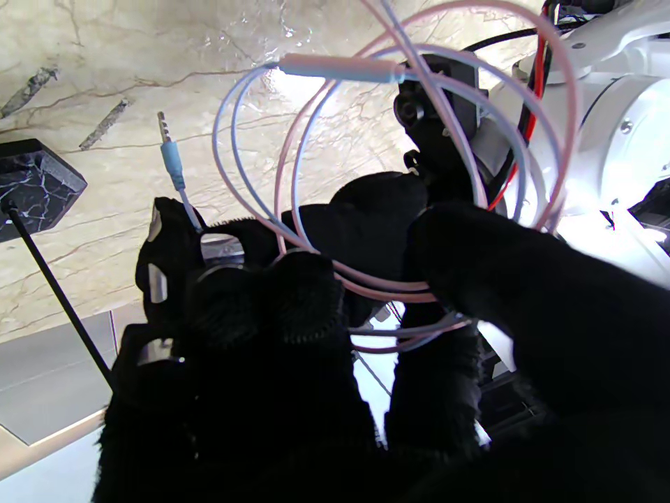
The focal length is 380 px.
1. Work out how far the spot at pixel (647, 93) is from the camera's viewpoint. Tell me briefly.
20.0 cm from the camera.
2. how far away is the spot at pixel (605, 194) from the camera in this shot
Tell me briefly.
Estimated at 21.8 cm.
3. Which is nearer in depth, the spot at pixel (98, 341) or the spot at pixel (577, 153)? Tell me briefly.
Looks like the spot at pixel (577, 153).
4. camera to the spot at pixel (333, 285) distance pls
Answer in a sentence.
It's roughly 9.2 cm from the lens.
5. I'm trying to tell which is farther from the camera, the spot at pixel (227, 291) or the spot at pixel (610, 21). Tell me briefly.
The spot at pixel (610, 21).
